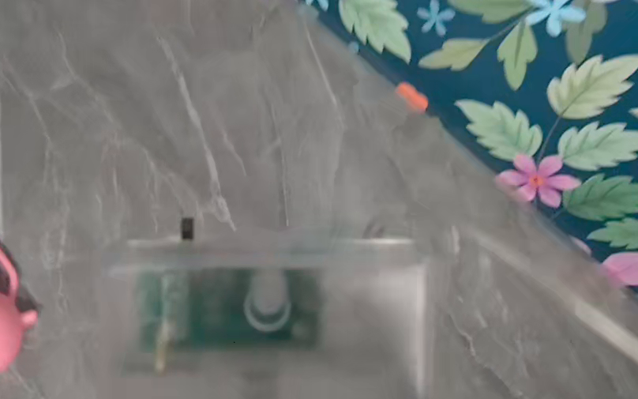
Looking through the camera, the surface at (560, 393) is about 42.5 cm away.
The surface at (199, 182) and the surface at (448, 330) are 20.1 cm apart.
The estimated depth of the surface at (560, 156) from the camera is 47.2 cm.
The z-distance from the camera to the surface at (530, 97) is 44.7 cm.
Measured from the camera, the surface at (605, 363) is 46.3 cm away.
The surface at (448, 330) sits 39.3 cm from the camera.
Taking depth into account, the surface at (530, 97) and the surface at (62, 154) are 36.0 cm apart.
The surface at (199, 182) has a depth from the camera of 33.7 cm.
